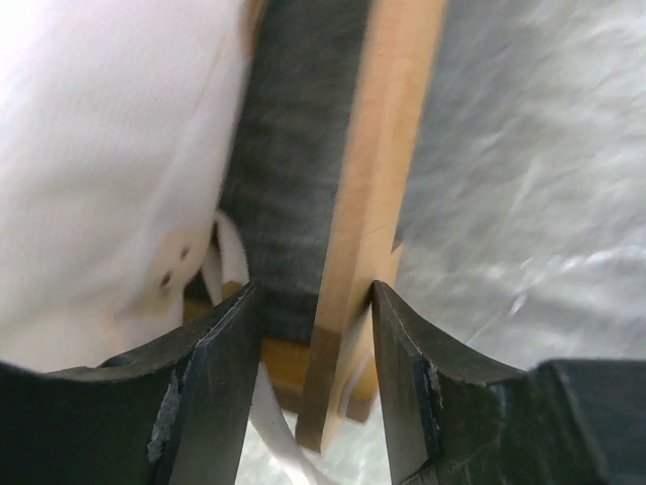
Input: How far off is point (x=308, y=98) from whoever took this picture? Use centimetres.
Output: about 22.2 cm
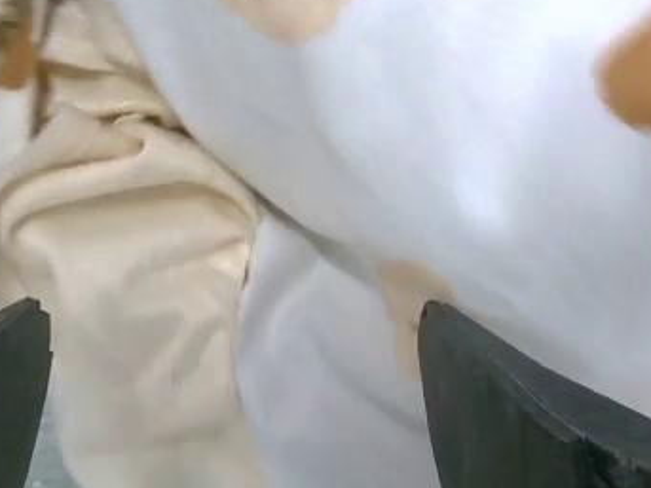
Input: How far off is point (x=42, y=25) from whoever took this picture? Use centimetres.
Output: about 19.6 cm
